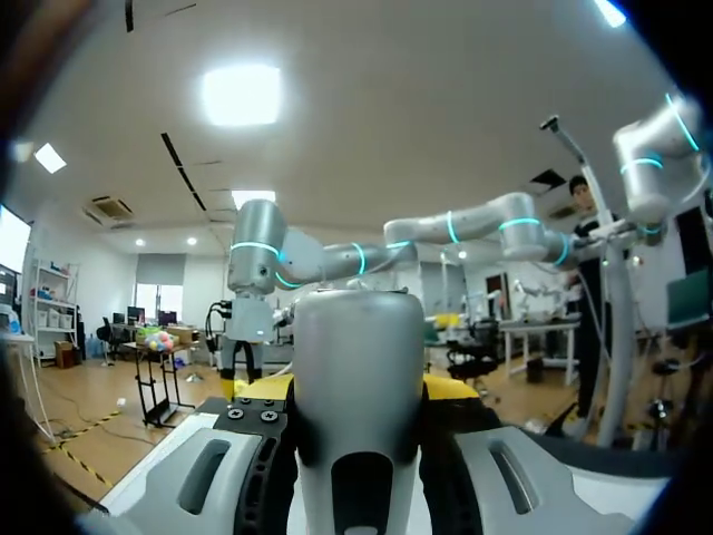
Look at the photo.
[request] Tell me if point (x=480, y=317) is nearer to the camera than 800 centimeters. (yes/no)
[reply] Yes.
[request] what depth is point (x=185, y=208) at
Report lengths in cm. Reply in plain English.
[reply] In camera coordinates, point (x=185, y=208) has a depth of 276.3 centimeters.
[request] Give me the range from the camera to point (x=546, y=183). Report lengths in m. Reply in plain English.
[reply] Point (x=546, y=183) is at a depth of 2.460 meters.
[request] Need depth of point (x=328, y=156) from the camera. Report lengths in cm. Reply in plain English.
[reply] In camera coordinates, point (x=328, y=156) has a depth of 224.9 centimeters.
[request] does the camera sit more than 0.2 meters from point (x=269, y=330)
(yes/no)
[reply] Yes.
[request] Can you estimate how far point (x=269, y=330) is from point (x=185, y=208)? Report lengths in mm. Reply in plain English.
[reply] Measured point to point, point (x=185, y=208) and point (x=269, y=330) are 3649 millimeters apart.
